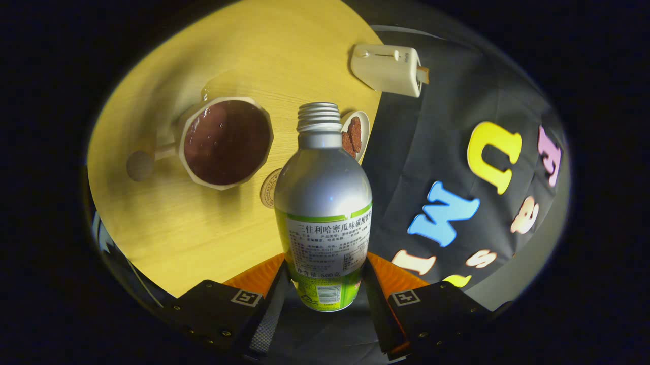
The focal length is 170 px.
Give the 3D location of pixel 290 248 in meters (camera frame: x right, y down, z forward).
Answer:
(-0.025, 0.043, 0.098)

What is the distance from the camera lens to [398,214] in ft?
2.501

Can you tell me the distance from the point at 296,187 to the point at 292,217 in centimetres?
1.9

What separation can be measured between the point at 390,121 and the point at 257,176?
0.633m

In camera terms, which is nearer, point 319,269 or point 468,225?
point 319,269

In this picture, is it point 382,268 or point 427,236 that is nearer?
point 382,268

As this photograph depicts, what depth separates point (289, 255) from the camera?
103 mm

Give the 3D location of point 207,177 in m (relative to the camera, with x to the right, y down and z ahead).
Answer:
(-0.112, -0.012, 0.122)

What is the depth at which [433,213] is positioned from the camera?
0.673 m

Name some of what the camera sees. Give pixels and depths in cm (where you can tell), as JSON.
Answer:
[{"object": "silver bottle", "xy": [325, 203], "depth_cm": 8.1}, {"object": "small white dish", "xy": [365, 127], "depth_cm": 51.6}, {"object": "white cup", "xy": [226, 143]}, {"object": "round wooden table", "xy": [167, 228]}, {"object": "round cork coaster", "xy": [269, 188], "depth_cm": 32.7}]

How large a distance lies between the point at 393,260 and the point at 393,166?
618mm

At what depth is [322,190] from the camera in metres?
0.081

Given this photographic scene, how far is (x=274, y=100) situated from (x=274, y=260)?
11.18 inches

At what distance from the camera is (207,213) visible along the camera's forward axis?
0.230 meters

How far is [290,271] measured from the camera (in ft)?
0.375

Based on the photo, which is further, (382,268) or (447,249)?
(447,249)

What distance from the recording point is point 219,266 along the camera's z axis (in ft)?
0.911

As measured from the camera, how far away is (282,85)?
0.237 meters
